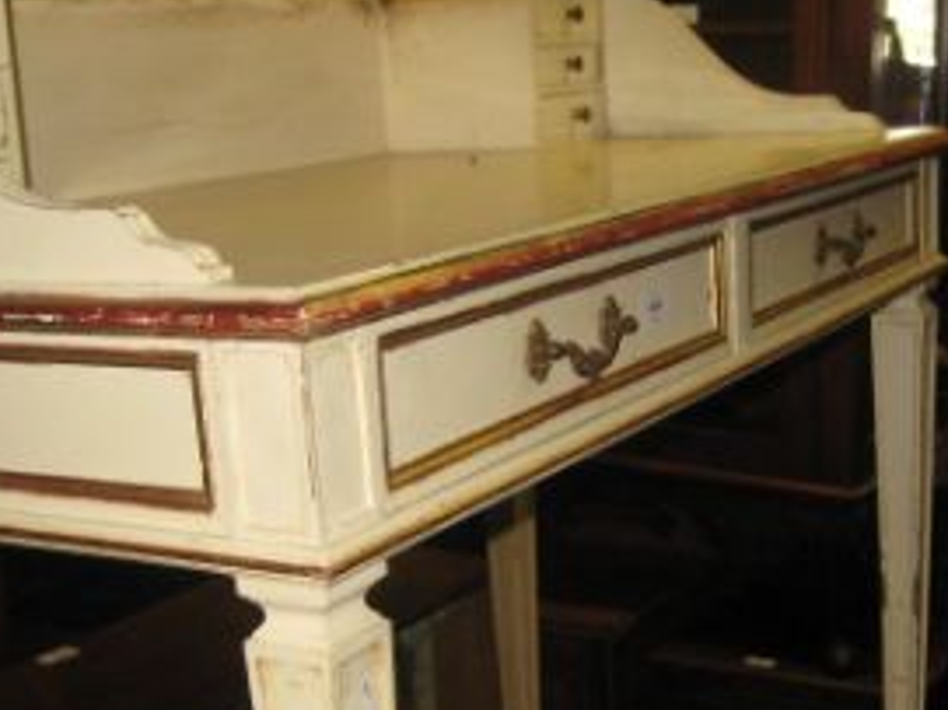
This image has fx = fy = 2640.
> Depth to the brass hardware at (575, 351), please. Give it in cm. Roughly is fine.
roughly 199 centimeters
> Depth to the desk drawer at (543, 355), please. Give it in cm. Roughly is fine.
roughly 195 centimeters
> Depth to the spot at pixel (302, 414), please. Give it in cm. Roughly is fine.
roughly 171 centimeters
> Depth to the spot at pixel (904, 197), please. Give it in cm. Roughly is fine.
roughly 274 centimeters
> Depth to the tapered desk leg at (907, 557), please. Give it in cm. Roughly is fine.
roughly 282 centimeters
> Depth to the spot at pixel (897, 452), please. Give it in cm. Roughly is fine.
roughly 281 centimeters
